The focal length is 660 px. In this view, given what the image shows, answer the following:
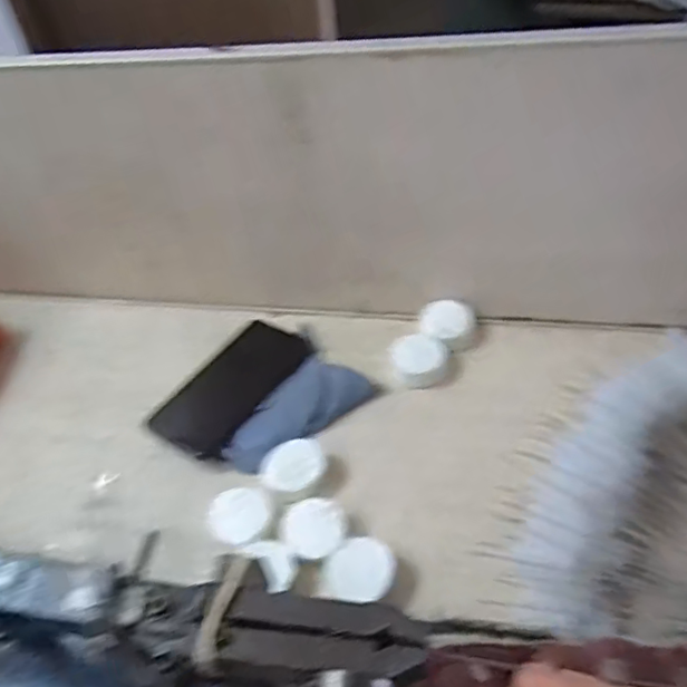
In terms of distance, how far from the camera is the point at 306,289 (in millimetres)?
658

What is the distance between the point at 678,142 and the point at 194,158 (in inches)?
16.42

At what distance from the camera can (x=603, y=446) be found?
48.4cm

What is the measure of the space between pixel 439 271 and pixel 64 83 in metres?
0.38

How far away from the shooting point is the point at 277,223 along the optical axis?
2.050ft

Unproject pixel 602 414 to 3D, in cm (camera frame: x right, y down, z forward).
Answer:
(19.6, 5.4, 50.0)

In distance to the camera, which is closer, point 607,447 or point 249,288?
point 607,447

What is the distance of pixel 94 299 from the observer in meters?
0.71

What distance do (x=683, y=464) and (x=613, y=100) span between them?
0.941ft

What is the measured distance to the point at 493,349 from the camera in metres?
0.61

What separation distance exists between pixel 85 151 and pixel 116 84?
0.08 metres

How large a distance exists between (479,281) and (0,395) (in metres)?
0.48

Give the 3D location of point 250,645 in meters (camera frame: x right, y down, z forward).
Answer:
(-0.044, 0.143, 0.313)

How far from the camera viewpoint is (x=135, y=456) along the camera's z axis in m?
0.60

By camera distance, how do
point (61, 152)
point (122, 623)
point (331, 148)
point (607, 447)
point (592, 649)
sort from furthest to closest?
point (61, 152), point (331, 148), point (607, 447), point (592, 649), point (122, 623)

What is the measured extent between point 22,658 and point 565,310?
1.675 ft

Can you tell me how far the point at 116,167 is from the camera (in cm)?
62.3

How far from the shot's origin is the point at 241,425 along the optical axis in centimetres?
58.7

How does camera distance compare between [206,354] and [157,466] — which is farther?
[206,354]

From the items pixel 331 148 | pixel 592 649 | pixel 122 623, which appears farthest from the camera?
pixel 331 148

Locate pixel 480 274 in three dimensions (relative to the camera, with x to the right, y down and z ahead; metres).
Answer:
(0.128, -0.064, 0.620)

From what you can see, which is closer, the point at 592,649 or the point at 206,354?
the point at 592,649

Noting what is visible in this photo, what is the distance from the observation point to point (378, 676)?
30.0 cm
